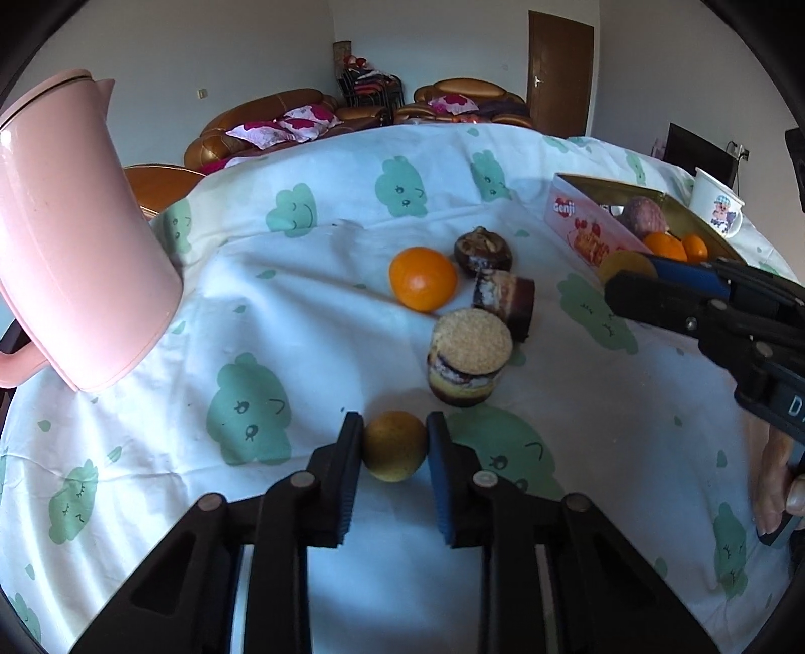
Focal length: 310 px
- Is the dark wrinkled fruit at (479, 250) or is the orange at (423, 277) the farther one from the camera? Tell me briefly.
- The more distant is the dark wrinkled fruit.
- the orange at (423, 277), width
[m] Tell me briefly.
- 0.035 m wide.
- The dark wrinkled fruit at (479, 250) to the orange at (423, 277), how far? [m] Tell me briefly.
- Just about 0.052 m.
